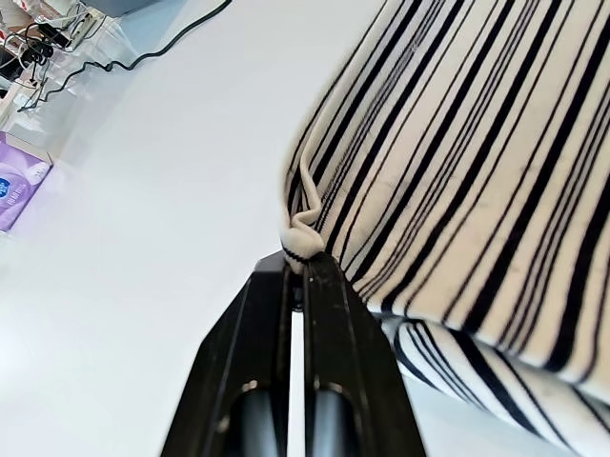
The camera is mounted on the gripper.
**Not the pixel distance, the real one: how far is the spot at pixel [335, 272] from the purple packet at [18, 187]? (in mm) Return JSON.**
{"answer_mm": 551}

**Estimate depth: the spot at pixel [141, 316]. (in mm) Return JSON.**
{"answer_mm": 205}

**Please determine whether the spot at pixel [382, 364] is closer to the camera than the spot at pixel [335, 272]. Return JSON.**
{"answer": true}

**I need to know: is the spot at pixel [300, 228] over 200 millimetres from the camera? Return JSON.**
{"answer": false}

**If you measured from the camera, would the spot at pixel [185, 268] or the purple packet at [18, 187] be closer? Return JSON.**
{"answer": "spot at pixel [185, 268]"}

